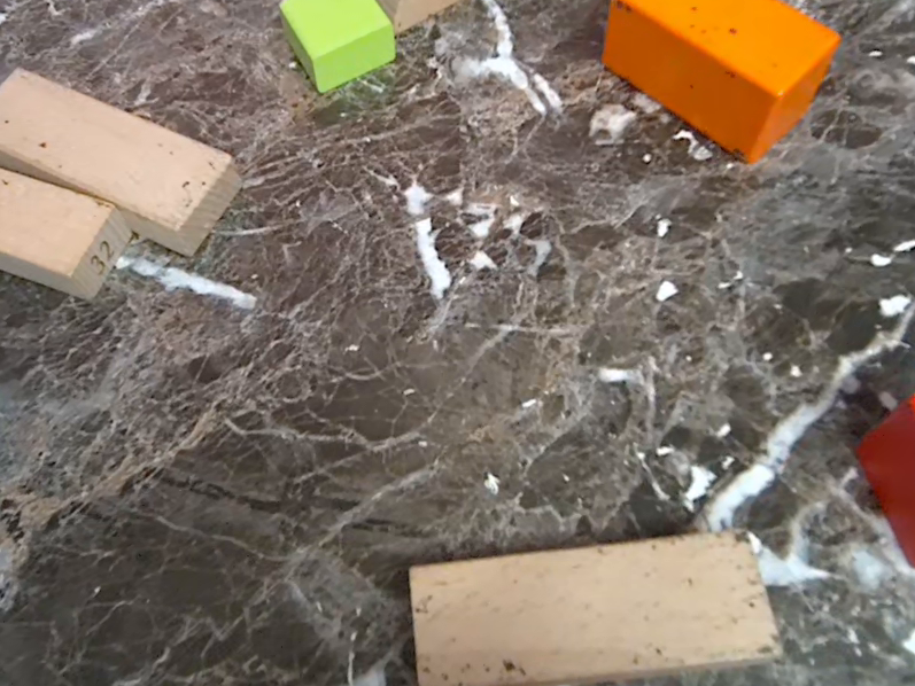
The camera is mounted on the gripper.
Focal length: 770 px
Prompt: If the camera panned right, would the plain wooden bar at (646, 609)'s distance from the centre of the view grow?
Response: no

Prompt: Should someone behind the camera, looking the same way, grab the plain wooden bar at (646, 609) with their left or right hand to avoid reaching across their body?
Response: right

